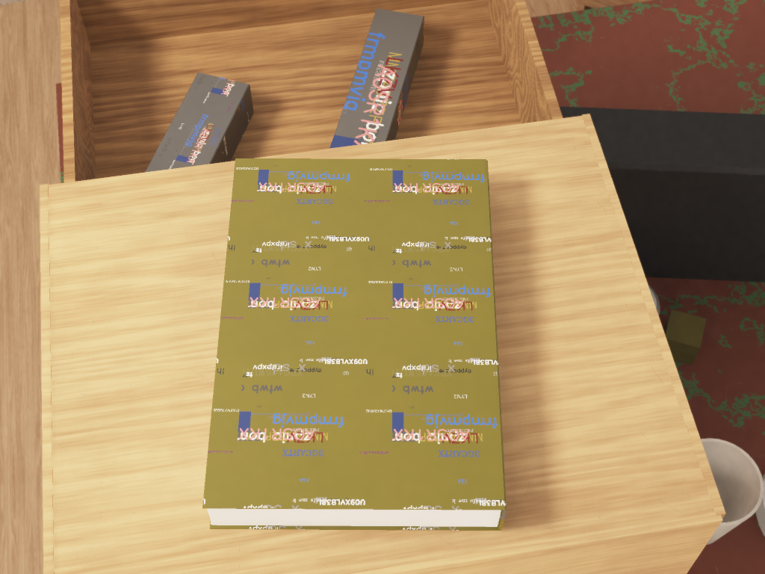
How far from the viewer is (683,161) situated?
139.0cm

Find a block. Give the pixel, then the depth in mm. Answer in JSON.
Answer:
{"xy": [684, 335], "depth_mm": 1231}

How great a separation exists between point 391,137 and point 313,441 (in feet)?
1.169

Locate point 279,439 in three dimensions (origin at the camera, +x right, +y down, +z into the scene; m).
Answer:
(-0.059, 0.088, 0.669)

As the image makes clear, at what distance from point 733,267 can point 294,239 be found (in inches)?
27.49

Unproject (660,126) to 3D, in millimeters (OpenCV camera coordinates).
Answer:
(340, -196, 1419)

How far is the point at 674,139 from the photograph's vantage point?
1408 millimetres

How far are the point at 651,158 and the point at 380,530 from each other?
0.841m

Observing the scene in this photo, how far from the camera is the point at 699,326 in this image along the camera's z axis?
123.7 centimetres

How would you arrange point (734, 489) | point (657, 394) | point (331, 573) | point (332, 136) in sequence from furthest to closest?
point (734, 489) > point (332, 136) > point (657, 394) > point (331, 573)

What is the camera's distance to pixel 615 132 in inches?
55.66

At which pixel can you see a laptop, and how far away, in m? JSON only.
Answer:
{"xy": [688, 199], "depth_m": 1.158}

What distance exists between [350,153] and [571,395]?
0.779 feet

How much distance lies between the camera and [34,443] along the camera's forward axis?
2172 mm

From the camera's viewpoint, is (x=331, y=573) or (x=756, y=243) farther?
(x=756, y=243)

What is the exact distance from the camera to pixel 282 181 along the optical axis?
769mm

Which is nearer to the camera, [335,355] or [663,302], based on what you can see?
[335,355]

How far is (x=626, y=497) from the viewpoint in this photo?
685mm

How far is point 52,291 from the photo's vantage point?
76.2 cm
